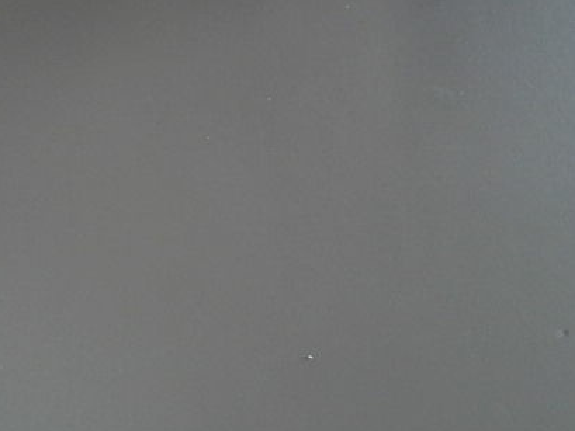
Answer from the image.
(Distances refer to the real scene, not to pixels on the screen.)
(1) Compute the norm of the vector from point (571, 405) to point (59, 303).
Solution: approx 26.2 cm
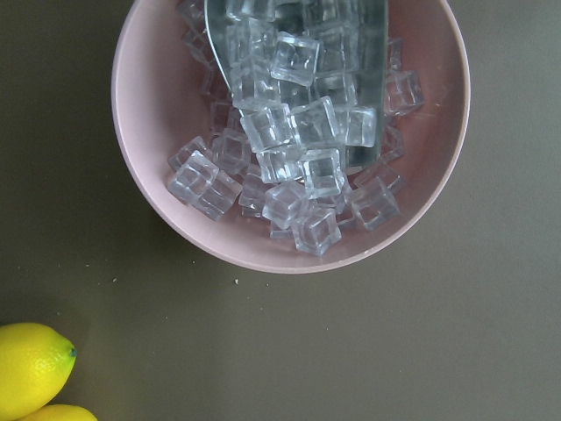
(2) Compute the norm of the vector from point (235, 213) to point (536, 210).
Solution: approx 24.7 cm
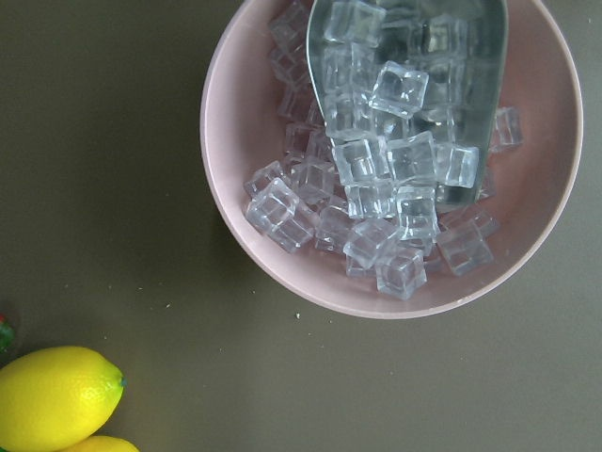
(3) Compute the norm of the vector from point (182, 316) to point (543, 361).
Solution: approx 28.3 cm
